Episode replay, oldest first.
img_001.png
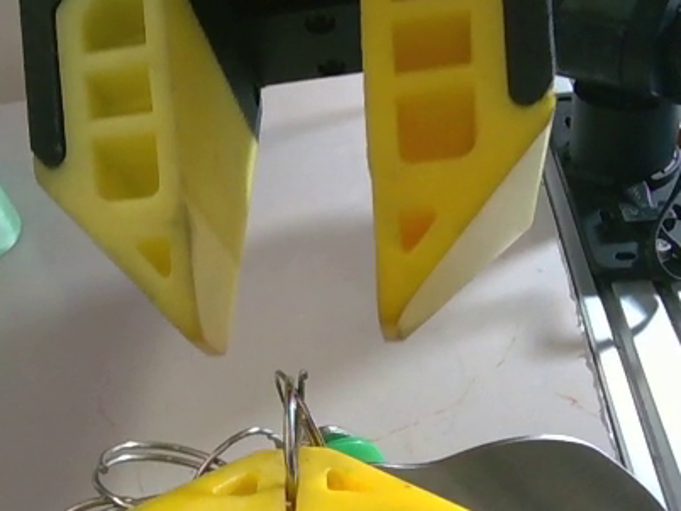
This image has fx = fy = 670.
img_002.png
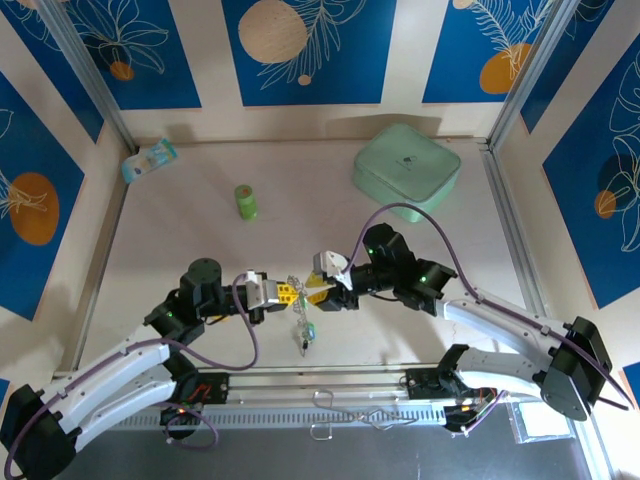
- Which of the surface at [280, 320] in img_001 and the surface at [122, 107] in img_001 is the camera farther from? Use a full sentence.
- Between the surface at [280, 320] in img_001 and the surface at [122, 107] in img_001, the more distant from the lens is the surface at [280, 320] in img_001.
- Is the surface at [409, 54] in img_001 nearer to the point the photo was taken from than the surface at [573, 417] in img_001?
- Yes.
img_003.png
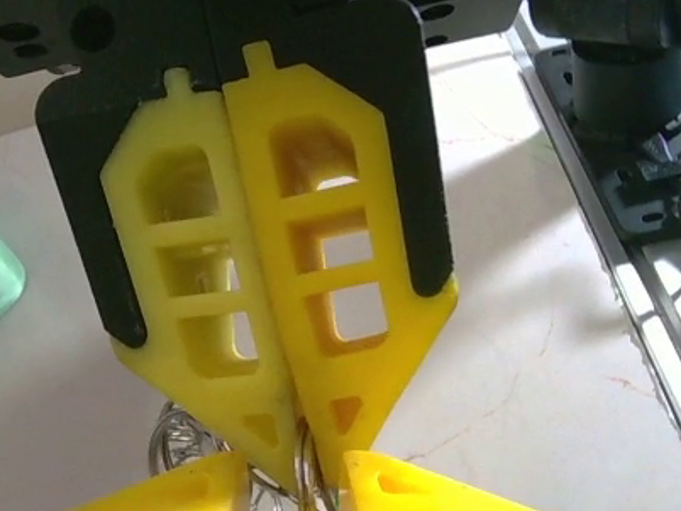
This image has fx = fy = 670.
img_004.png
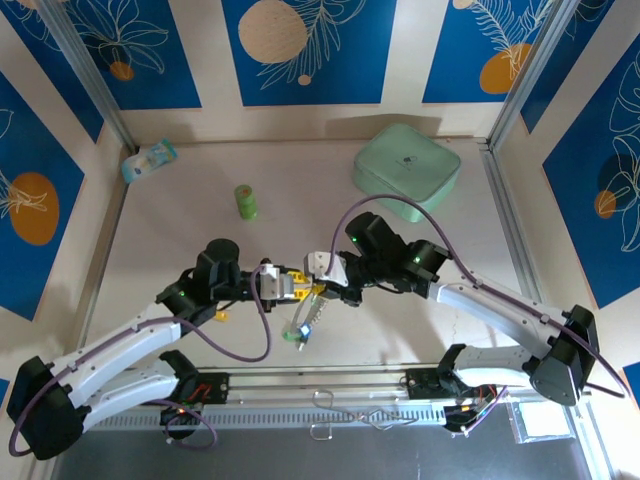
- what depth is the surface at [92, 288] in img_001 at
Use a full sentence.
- The picture puts the surface at [92, 288] in img_001 at a depth of 44.6 centimeters.
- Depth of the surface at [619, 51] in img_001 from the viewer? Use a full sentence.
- The camera depth at the surface at [619, 51] in img_001 is 35.0 centimeters.
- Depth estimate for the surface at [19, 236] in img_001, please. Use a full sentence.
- From where the picture was taken, the surface at [19, 236] in img_001 is about 50.4 centimeters away.
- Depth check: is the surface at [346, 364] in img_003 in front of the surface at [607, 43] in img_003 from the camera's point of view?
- Yes.
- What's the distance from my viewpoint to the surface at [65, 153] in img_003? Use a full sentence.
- Looking through the camera, the surface at [65, 153] in img_003 is about 8.7 centimeters away.
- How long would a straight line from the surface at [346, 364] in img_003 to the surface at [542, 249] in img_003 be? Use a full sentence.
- The vector from the surface at [346, 364] in img_003 to the surface at [542, 249] in img_003 has a length of 31.5 centimeters.
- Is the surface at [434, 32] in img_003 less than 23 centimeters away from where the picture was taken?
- Yes.
